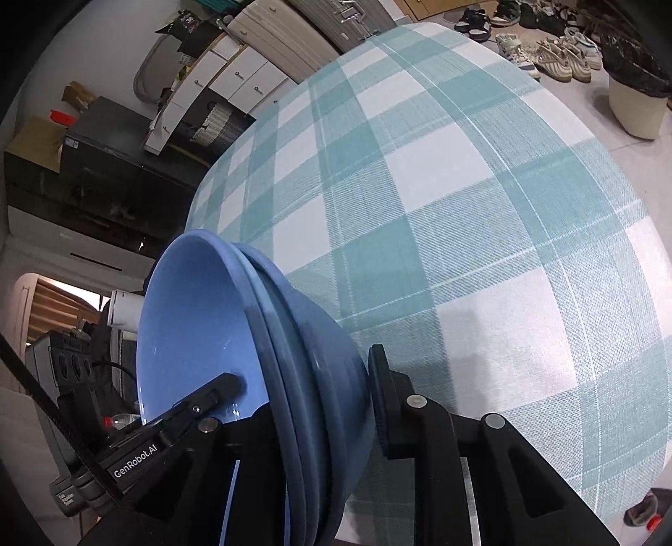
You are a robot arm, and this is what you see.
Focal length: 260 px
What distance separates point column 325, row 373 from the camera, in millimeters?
68mm
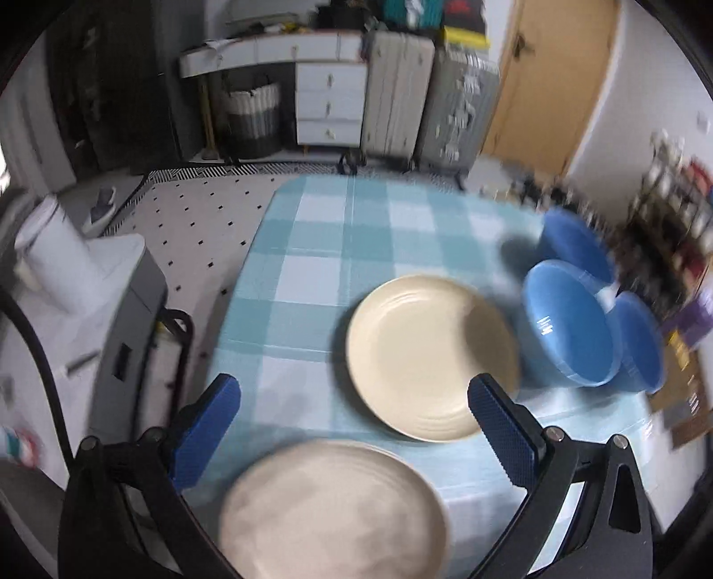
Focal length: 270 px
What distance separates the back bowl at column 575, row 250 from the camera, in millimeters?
382mm
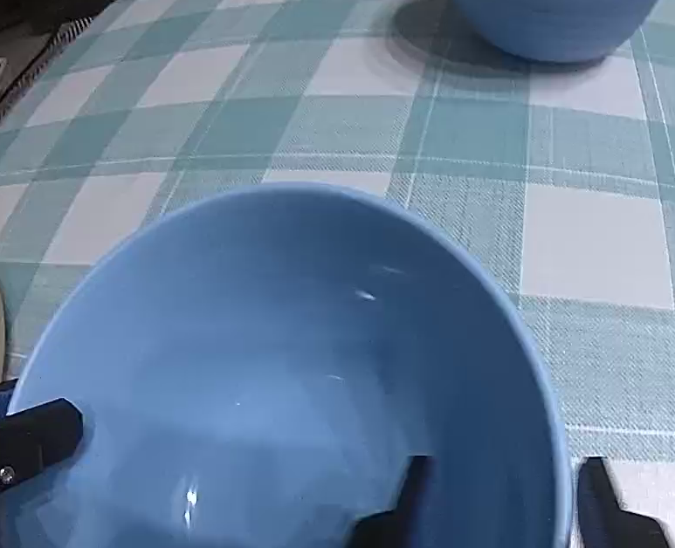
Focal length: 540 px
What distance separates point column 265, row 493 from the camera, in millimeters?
183mm
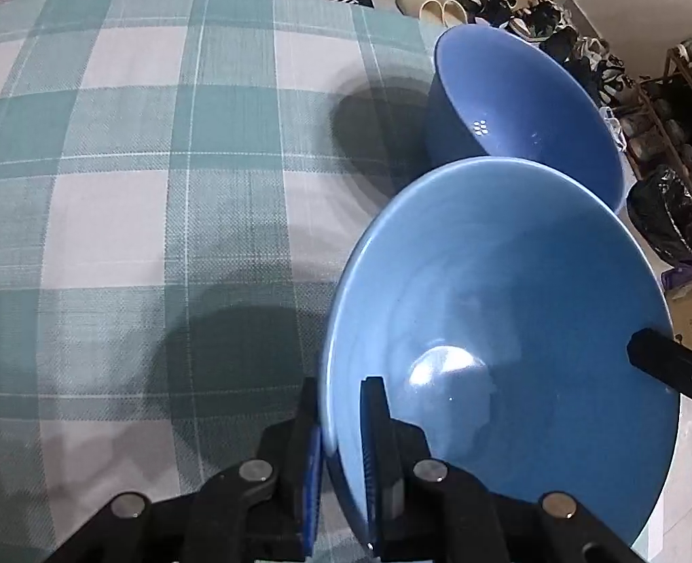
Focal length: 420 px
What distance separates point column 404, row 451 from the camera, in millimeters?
86mm
